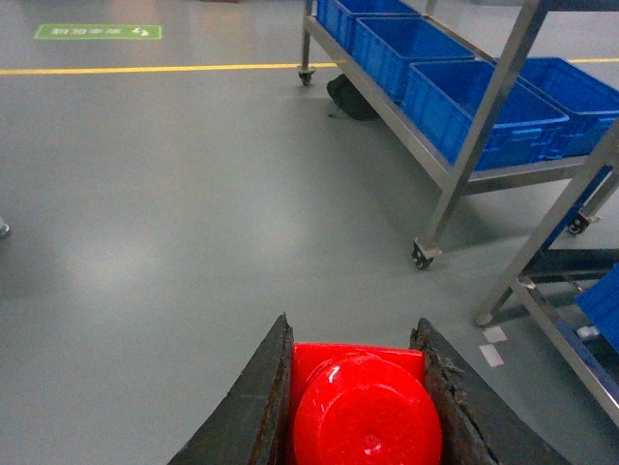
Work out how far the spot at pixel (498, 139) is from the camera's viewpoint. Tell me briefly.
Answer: In this image, the depth of the spot at pixel (498, 139) is roughly 1087 mm.
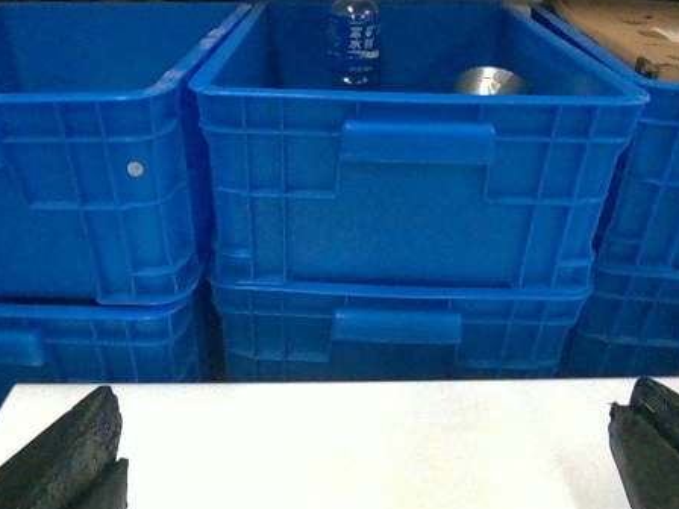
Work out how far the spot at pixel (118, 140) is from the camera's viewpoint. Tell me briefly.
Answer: In this image, the depth of the spot at pixel (118, 140) is roughly 392 mm.
